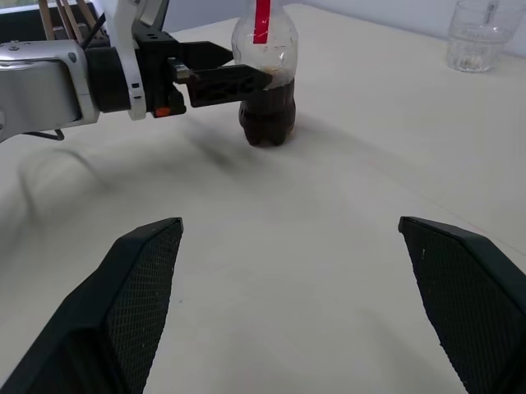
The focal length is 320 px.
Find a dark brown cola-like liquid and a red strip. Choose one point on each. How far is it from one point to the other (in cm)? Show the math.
Dark brown cola-like liquid: at (267, 115), depth ≈ 31.1 cm
Red strip: at (261, 24), depth ≈ 26.0 cm
Difference in the image plane ≈ 6.2 cm
Depth difference = 31.1 - 26.0 = 5.1 cm
Total distance = √(difference in the image plane² + depth difference²) = √(6.2² + 5.1²) = 8.0 cm
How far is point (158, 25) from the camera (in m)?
0.268
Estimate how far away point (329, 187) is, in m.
0.287
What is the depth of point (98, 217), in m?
0.276
